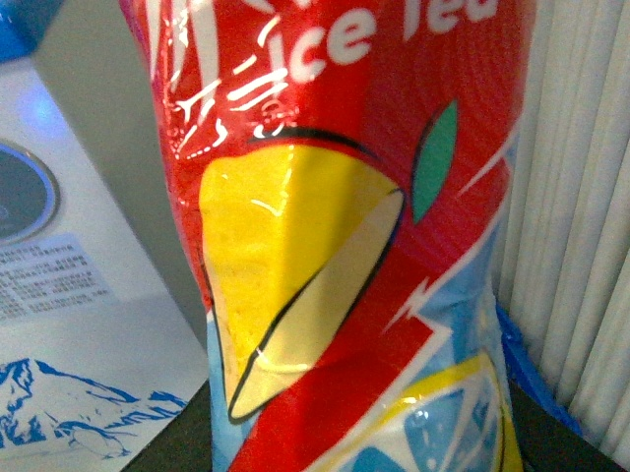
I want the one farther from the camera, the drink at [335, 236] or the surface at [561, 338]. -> the surface at [561, 338]
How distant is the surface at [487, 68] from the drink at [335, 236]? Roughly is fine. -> 4 cm
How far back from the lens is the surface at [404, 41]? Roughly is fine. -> 6 cm
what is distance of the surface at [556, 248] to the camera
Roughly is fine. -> 47 cm
